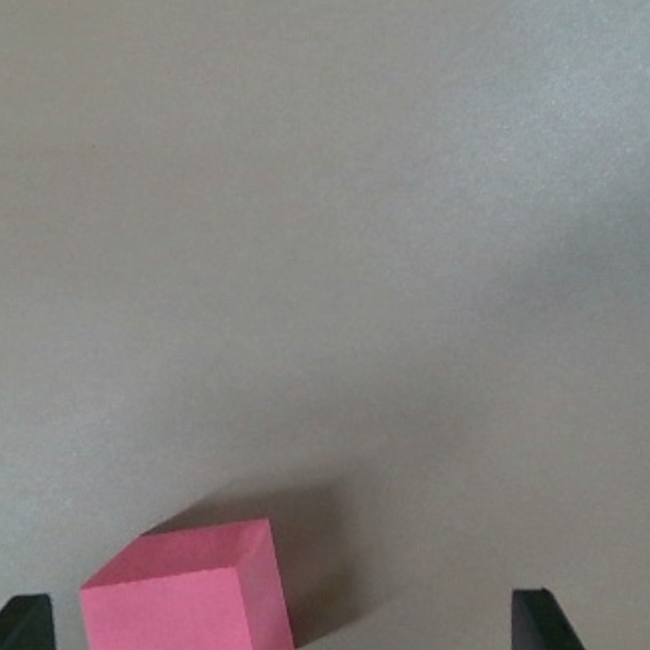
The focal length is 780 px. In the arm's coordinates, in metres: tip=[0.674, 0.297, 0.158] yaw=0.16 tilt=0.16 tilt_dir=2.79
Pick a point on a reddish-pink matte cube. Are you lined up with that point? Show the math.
Reddish-pink matte cube: at (183, 614)
Spot straight below the gripper: (362, 445)
Gap right in the image ≈ -0.059 m
Gap up in the image ≈ -0.049 m
Image right, in the arm's axes = (cos(yaw), sin(yaw)) = (cos(0.16), sin(0.16)) = (0.987, 0.159)
Image up, in the arm's axes = (-sin(yaw), cos(yaw)) = (-0.159, 0.987)
Move = gap right × image right + gap up × image up = -0.059 × (0.987, 0.159) + (-0.049) × (-0.159, 0.987) = (-0.050, -0.058) m
Target = tip + move = (0.674, 0.297) + (-0.050, -0.058) = (0.624, 0.239) m
Distance to move = √((-0.050)² + (-0.058)²) = 0.077 m
Lined up (within 0.02 m)? 0.077 ≥ 0.02, so no
